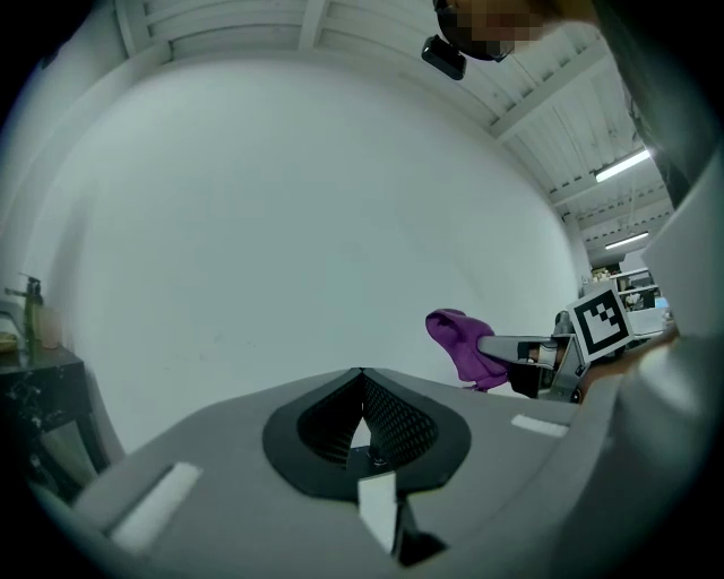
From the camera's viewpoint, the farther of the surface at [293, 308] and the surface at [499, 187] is the surface at [499, 187].
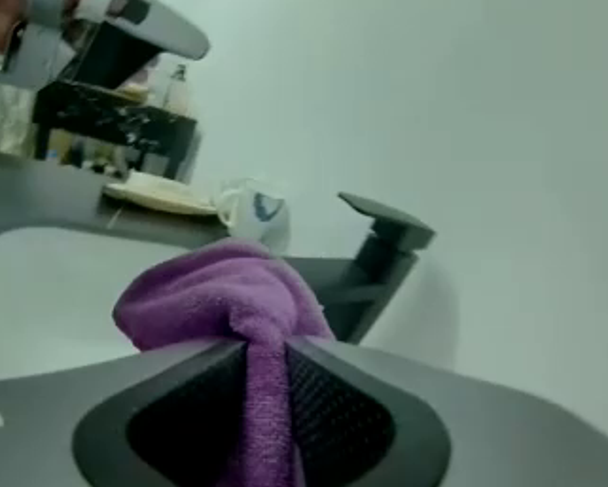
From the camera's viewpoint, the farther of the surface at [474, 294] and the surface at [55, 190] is the surface at [55, 190].
